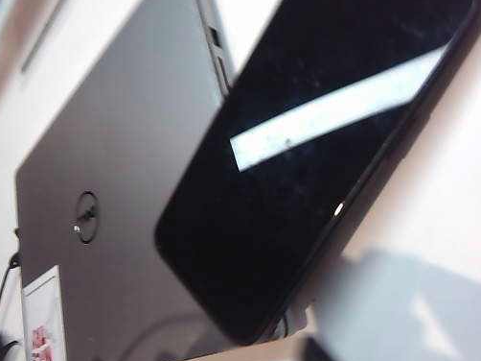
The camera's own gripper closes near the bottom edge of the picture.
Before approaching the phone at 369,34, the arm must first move 72 mm to the right and 42 mm up.
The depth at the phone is 166 mm.
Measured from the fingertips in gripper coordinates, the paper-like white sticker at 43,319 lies 132 mm to the left, 227 mm down and 201 mm forward.
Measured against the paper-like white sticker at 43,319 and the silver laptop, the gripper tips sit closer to the silver laptop.
